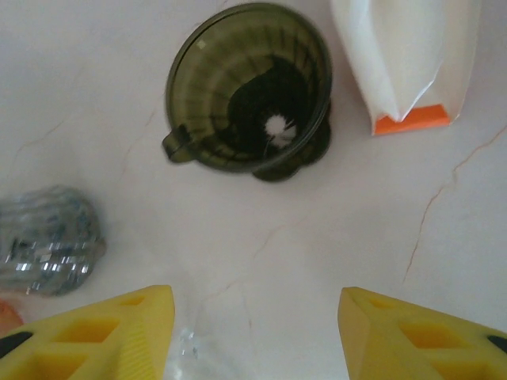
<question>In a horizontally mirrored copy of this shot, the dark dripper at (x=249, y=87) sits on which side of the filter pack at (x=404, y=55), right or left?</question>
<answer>right</answer>
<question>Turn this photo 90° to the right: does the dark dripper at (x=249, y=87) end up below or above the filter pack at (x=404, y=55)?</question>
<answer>above</answer>
